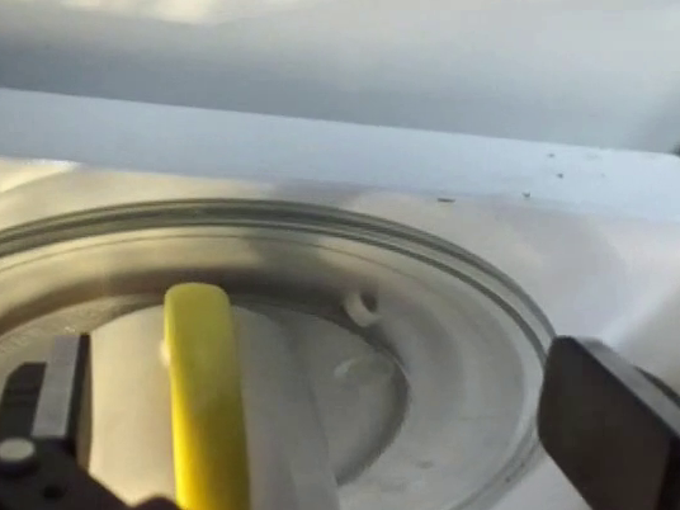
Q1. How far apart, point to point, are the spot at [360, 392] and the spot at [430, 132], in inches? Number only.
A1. 3.7

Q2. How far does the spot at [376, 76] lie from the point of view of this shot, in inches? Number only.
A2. 10.4

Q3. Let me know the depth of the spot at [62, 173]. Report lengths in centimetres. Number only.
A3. 21.1

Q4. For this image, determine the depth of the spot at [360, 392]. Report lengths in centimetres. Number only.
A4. 30.7

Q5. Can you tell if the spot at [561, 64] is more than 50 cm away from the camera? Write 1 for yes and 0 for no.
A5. 0

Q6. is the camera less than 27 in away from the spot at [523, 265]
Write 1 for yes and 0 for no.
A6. 1

